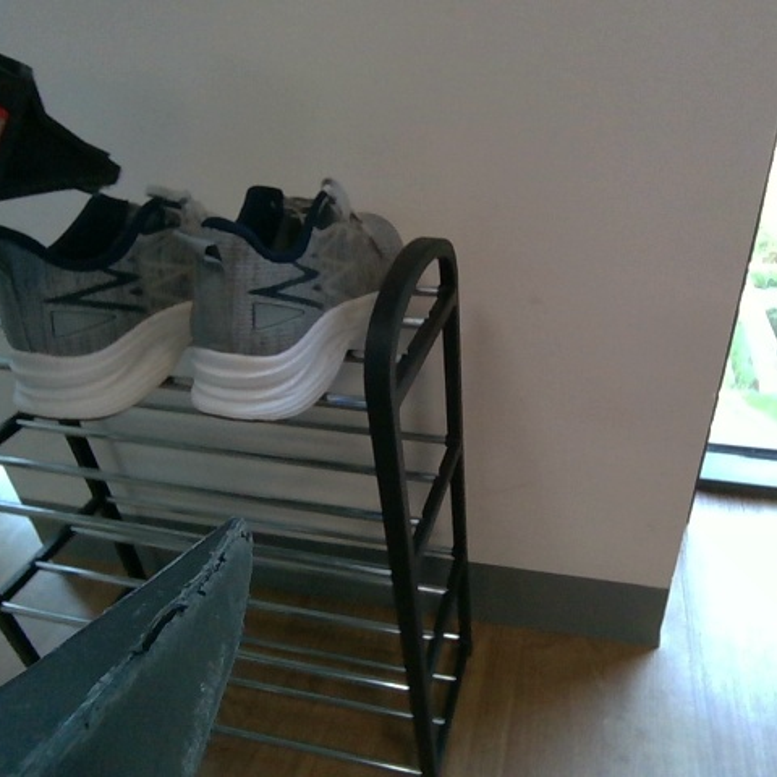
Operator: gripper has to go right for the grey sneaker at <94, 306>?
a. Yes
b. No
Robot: b.
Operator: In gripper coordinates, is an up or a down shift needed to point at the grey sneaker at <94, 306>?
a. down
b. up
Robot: a.
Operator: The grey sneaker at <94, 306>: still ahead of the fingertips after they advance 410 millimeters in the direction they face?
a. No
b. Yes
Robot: a.
